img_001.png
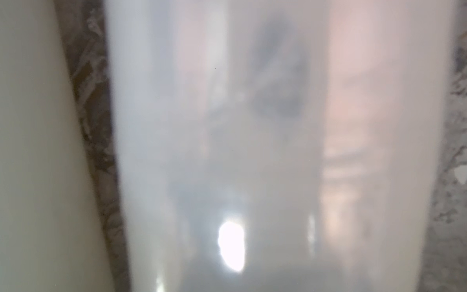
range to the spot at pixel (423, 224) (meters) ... 0.082
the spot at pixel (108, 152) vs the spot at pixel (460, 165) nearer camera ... spot at pixel (460, 165)
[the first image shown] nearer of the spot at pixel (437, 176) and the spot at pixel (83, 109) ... spot at pixel (437, 176)
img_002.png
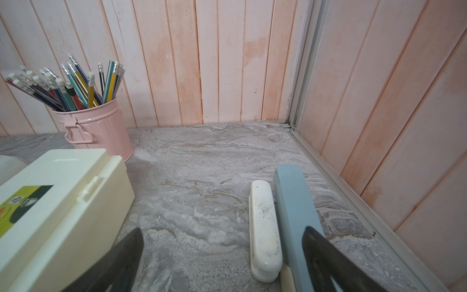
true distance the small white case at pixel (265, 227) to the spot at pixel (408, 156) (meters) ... 0.248
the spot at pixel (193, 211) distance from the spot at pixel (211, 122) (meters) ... 0.307
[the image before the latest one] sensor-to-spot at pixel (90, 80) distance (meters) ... 0.098
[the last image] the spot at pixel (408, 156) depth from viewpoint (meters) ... 0.245
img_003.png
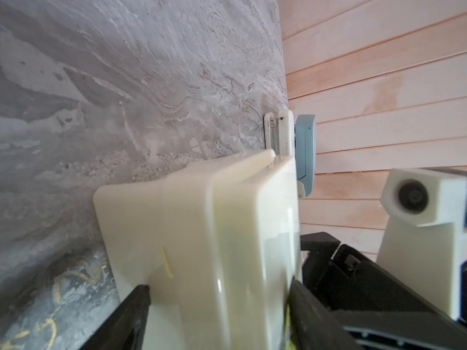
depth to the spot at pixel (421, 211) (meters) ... 0.134
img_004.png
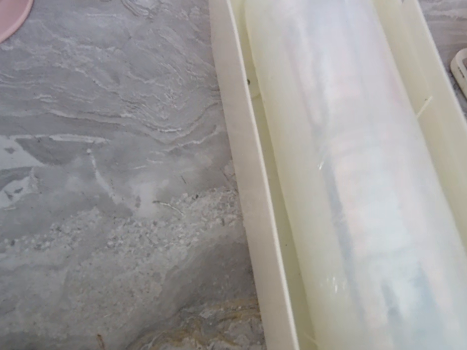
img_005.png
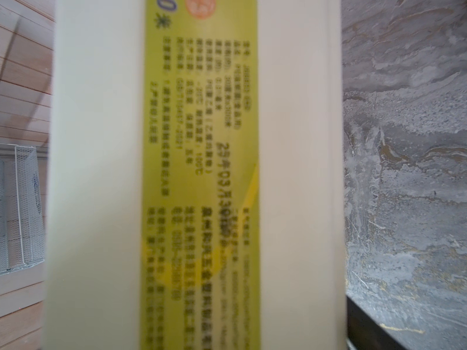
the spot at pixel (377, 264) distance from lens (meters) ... 0.253
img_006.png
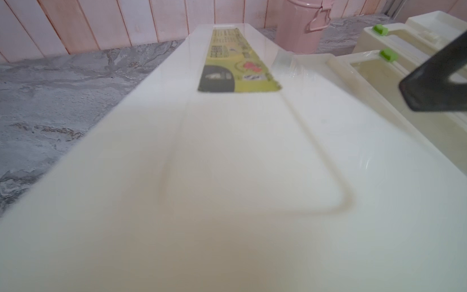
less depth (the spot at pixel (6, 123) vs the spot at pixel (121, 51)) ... spot at pixel (6, 123)
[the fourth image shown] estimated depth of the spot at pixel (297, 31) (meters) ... 0.136
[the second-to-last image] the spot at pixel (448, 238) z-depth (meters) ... 0.223
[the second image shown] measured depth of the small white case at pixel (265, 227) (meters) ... 0.189
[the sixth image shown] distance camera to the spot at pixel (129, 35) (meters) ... 0.431
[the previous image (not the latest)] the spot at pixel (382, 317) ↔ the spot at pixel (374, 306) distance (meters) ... 0.013
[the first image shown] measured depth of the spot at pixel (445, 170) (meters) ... 0.078
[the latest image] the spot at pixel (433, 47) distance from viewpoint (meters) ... 0.300
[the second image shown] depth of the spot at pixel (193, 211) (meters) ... 0.247
